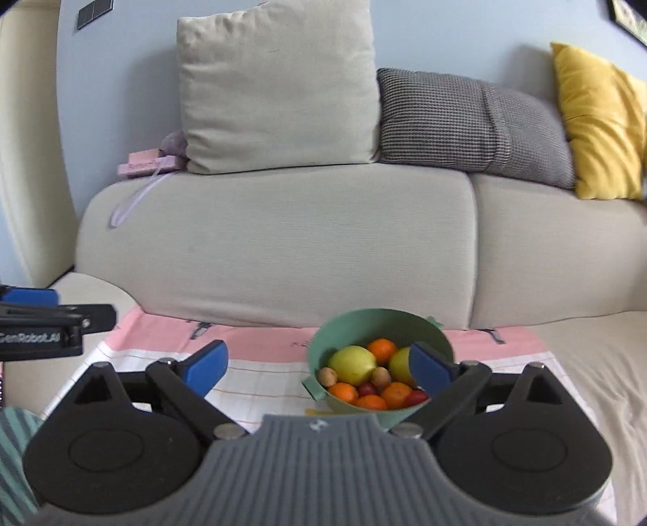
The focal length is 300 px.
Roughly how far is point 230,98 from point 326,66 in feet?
0.659

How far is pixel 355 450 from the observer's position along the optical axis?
0.163 ft

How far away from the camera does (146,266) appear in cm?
59.7

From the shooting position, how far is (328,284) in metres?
0.561

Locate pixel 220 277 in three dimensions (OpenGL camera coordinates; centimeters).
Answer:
(-19.5, -1.2, -57.7)

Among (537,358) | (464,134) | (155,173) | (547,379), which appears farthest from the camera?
(155,173)

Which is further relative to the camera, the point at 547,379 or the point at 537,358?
the point at 537,358

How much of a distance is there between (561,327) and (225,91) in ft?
2.857

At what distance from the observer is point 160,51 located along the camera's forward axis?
58.0cm

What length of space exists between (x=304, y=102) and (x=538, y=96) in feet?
2.076

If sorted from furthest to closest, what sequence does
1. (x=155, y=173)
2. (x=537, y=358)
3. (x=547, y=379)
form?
(x=155, y=173)
(x=537, y=358)
(x=547, y=379)

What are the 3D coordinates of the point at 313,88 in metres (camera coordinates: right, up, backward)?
(-0.014, 0.354, -0.515)

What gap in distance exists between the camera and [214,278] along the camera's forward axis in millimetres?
578

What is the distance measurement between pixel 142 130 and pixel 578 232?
1154mm

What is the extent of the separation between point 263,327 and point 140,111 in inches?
27.57

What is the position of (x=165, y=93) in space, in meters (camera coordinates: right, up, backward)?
(-0.419, 0.482, -0.640)

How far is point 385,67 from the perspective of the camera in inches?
23.35

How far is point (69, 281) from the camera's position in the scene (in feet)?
1.879

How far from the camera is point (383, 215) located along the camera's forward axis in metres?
0.540

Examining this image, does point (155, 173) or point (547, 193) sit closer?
point (547, 193)

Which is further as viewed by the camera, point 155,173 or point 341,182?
point 155,173

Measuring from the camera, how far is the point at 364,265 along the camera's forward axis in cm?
55.0

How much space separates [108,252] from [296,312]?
48.4cm
